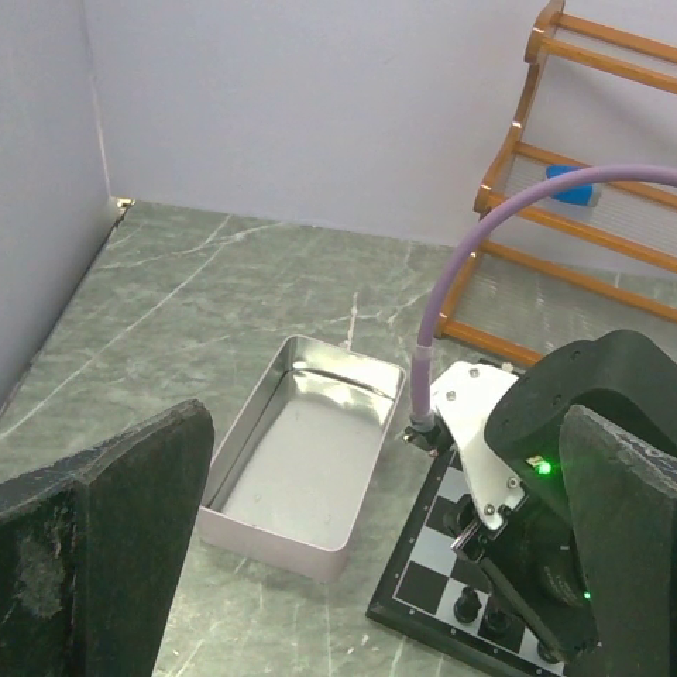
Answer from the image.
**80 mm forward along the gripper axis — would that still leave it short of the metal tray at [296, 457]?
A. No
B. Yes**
B

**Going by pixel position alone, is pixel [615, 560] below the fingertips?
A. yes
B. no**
A

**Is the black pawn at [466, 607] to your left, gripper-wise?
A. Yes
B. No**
B

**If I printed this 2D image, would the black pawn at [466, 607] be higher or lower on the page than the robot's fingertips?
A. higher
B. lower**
B

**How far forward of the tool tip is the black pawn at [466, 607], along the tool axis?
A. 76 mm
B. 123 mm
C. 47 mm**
C

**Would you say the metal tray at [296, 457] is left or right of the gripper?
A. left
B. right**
A

